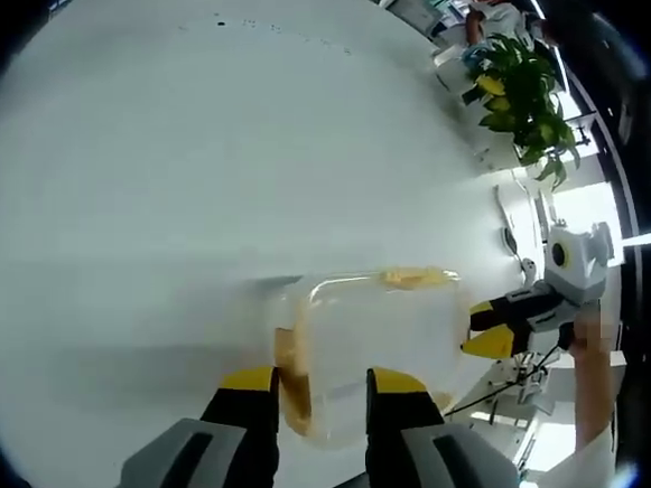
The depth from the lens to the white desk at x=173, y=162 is 15 cm.
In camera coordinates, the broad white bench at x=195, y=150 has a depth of 16 cm.
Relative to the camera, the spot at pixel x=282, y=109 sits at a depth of 21 cm.
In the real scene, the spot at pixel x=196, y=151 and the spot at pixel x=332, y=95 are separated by 18 cm, point to point.
